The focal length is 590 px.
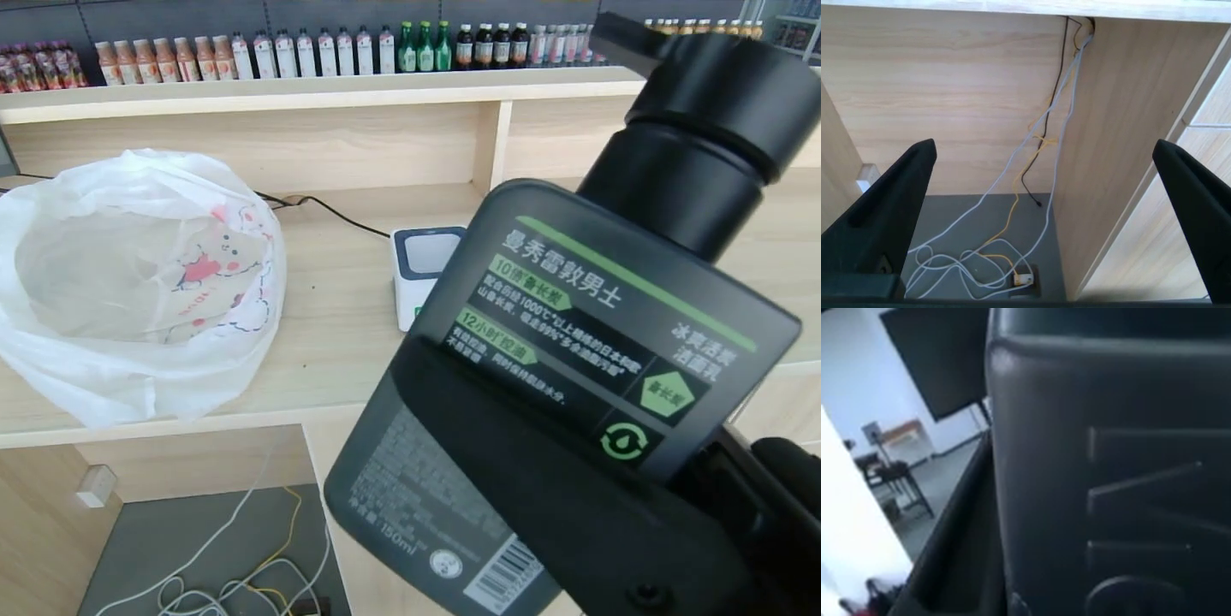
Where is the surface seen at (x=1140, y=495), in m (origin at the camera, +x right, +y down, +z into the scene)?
(0.012, 0.004, 0.061)

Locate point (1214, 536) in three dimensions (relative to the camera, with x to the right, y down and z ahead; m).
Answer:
(0.021, 0.008, 0.063)

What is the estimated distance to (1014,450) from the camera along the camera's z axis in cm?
6.1

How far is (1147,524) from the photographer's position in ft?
0.207

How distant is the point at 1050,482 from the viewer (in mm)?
62

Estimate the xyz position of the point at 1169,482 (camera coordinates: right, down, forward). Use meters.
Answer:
(0.015, 0.002, 0.060)

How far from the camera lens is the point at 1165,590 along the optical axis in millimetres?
68

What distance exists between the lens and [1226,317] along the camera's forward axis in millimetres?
56

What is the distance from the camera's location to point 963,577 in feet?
0.280

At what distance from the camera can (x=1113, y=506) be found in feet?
0.204

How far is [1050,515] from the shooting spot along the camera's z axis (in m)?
0.064

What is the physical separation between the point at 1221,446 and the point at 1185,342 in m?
0.011

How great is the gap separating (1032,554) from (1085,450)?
0.051ft

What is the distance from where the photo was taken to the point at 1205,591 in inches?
2.66
